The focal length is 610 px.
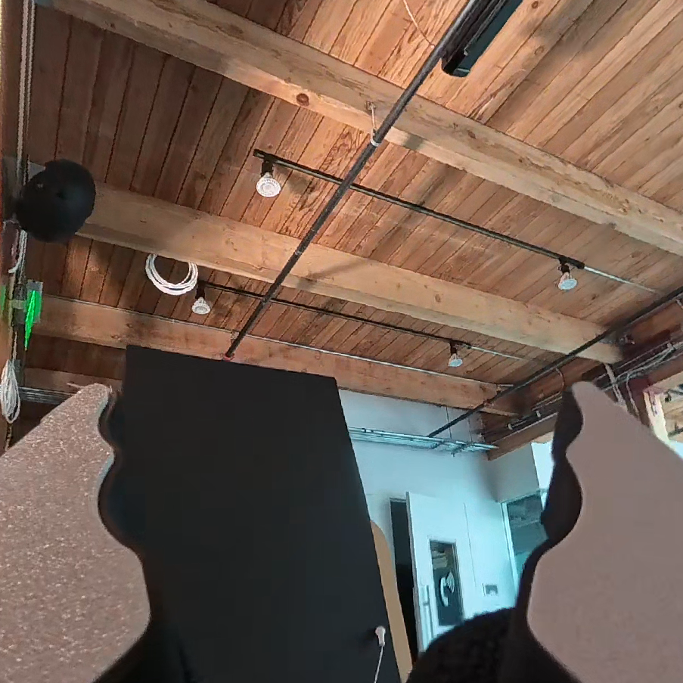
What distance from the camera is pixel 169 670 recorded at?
0.070 meters

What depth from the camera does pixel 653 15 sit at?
2.865 meters

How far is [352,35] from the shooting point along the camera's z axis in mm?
2885

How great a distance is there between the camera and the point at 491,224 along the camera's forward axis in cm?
403.0

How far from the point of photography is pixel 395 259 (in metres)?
4.285

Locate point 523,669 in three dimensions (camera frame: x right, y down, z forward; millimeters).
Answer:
(22, 40, 69)

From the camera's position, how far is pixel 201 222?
3737mm

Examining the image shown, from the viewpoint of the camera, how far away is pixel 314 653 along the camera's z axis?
56.1cm

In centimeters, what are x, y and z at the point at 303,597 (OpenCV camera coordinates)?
(-3.8, 27.1, 60.1)

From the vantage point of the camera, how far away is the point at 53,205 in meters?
2.891

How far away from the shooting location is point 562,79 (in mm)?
3128

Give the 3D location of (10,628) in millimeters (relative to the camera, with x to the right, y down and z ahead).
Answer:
(-39, 34, 68)
